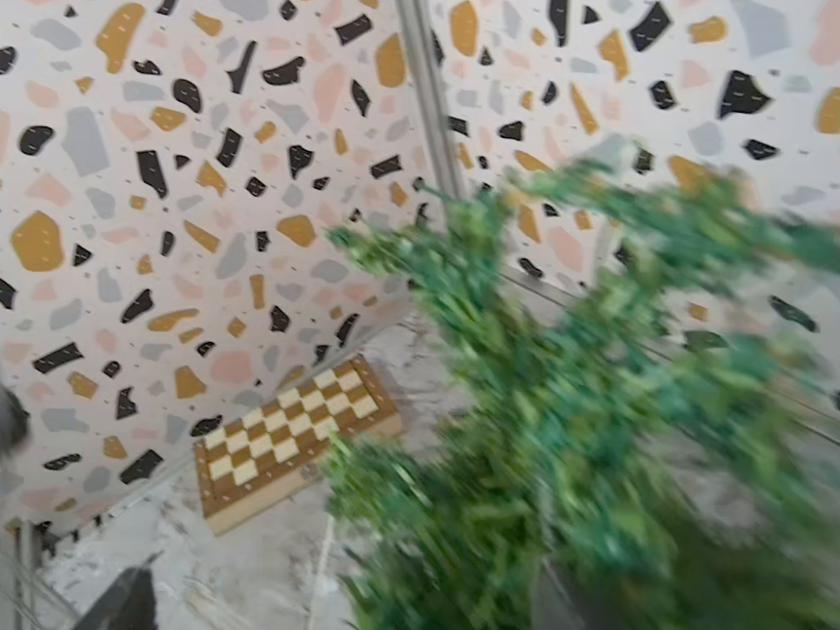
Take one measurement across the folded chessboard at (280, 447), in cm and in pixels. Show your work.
Real size ≈ 24.3 cm
Opposite edges: (199, 494), (387, 387)
Size in the image = √((387 − 199)² + (494 − 387)²) = 216 px
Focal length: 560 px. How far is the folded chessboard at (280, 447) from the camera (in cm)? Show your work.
Depth = focal length × real size / size in the image = 560 × 24.3 / 216 = 63.0 cm
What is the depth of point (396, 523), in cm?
16.6
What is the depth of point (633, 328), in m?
0.125
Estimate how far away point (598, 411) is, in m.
0.120
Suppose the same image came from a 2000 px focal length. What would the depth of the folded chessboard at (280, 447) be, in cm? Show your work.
Depth = focal length × real size / size in the image = 2000 × 24.3 / 216 = 225.0 cm
